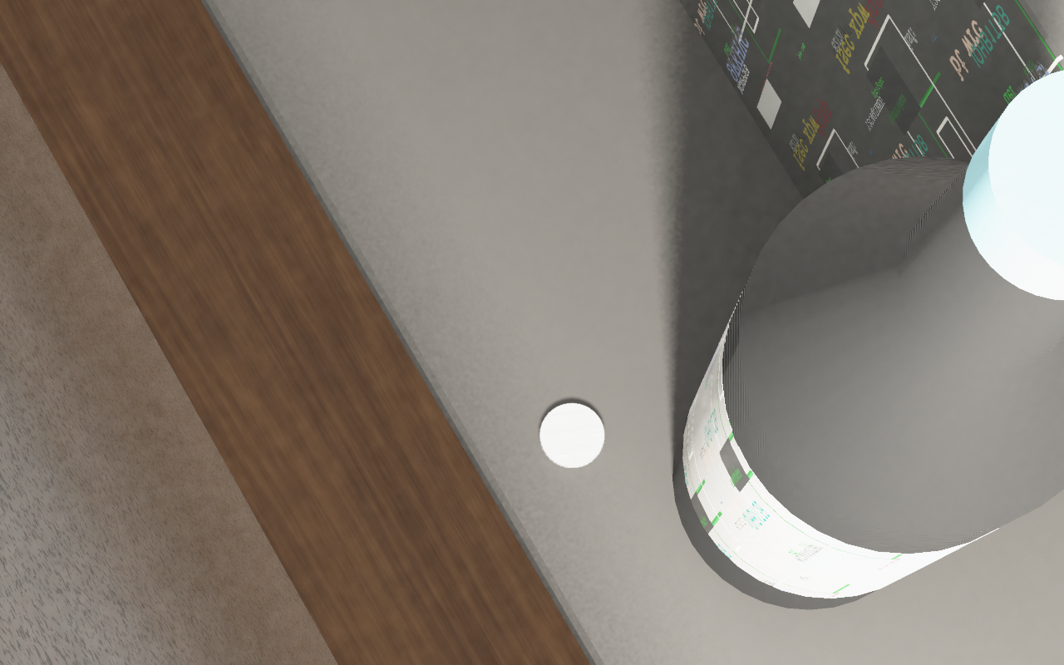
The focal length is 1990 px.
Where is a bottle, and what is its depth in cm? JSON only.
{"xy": [888, 371], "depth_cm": 35.0}
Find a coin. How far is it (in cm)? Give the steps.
Position in the image: (572, 435)
Edges: (539, 435), (604, 435)
Span in the image = 604 - 539 = 65 px
Real span ≈ 1.9 cm
Distance from the camera = focal length · real span / span in the image = 1990 · 1.9 / 65 = 58.2 cm
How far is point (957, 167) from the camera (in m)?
0.380
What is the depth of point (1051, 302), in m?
0.297
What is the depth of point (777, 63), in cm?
54.4
